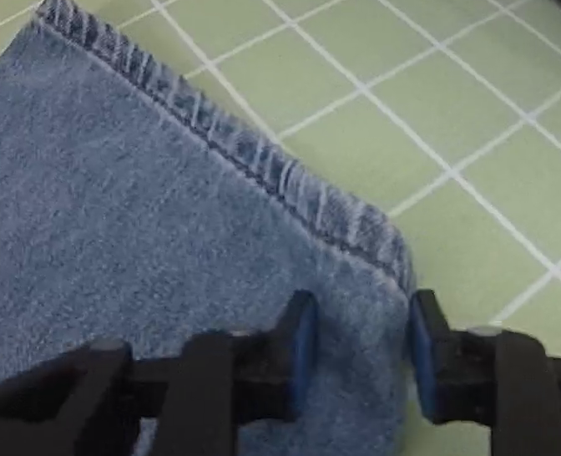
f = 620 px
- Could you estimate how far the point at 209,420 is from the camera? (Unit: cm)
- 7.3 cm
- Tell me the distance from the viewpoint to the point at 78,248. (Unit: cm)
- 17.1 cm
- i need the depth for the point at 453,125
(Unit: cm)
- 20.5 cm
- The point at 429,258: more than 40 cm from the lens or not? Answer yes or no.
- no
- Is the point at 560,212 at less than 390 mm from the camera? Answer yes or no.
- yes
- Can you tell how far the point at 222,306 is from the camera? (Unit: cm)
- 15.7 cm
